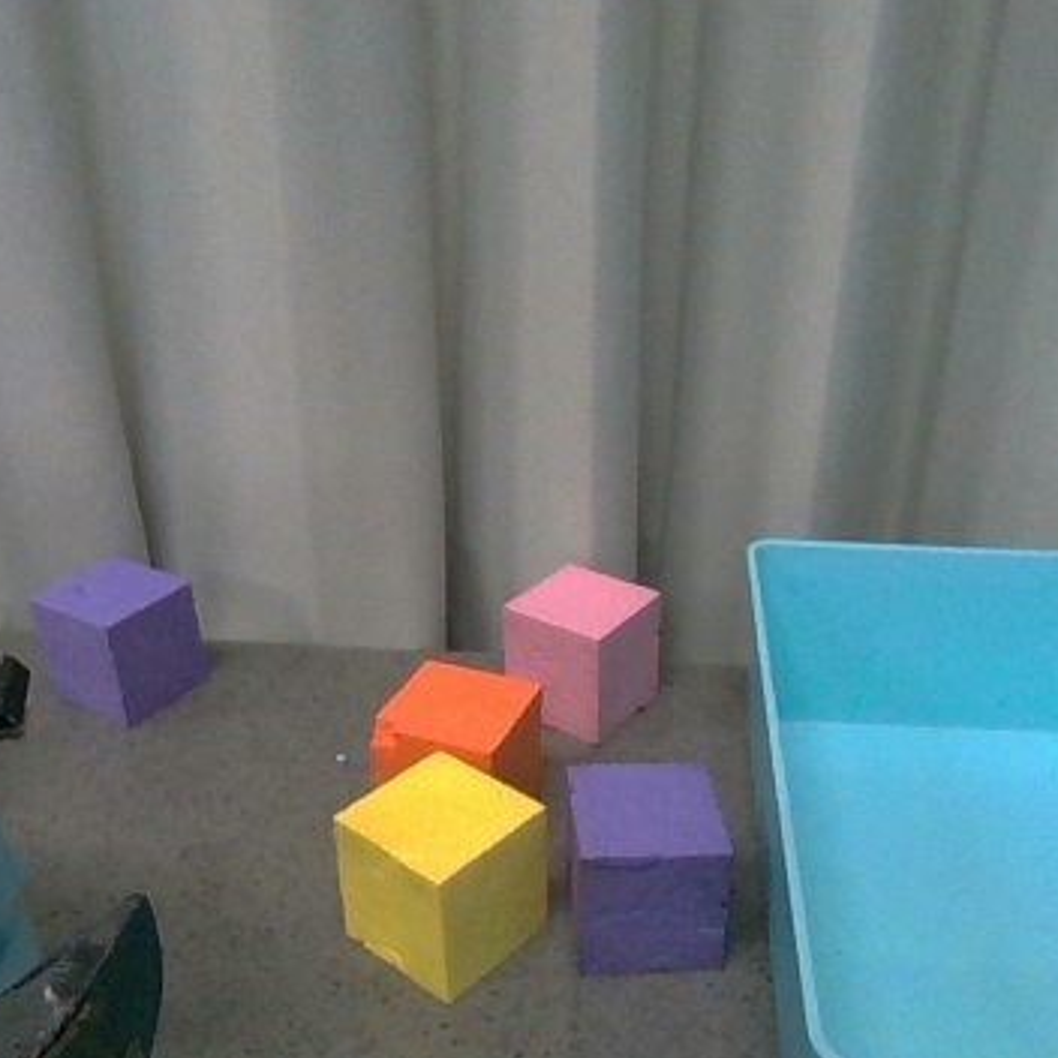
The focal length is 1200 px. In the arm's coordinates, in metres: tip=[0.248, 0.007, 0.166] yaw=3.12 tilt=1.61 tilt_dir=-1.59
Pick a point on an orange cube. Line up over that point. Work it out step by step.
Orange cube: pixel (473, 713)
Spot straight below the gripper: below the picture
Gap right in the picture: about -0.041 m
Gap up in the picture: about 0.373 m
Picture right, in the arm's axes = (cos(yaw), sin(yaw)) = (cos(3.12), sin(3.12)) = (-1.000, 0.022)
Picture up, in the arm's axes = (-sin(yaw), cos(yaw)) = (-0.022, -1.000)
Move = gap right * picture right + gap up * picture up = -0.041 * (-1.000, 0.022) + 0.373 * (-0.022, -1.000) = (0.033, -0.374) m
Target = tip + move = (0.248, 0.007) + (0.033, -0.374) = (0.281, -0.367) m
Distance to move = sqrt(0.033^2 + (-0.374)^2) = 0.375 m
Already lined up (within 0.02 m)? 0.375 >= 0.02, so no
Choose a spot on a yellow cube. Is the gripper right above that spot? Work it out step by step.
Yellow cube: pixel (446, 849)
Spot straight below the gripper: below the picture
Gap right in the picture: about -0.047 m
Gap up in the picture: about 0.284 m
Picture right, in the arm's axes = (cos(yaw), sin(yaw)) = (cos(3.12), sin(3.12)) = (-1.000, 0.022)
Picture up, in the arm's axes = (-sin(yaw), cos(yaw)) = (-0.022, -1.000)
Move = gap right * picture right + gap up * picture up = -0.047 * (-1.000, 0.022) + 0.284 * (-0.022, -1.000) = (0.041, -0.285) m
Target = tip + move = (0.248, 0.007) + (0.041, -0.285) = (0.289, -0.278) m
Distance to move = sqrt(0.041^2 + (-0.285)^2) = 0.288 m
Lined up (within 0.02 m)? 0.288 >= 0.02, so no
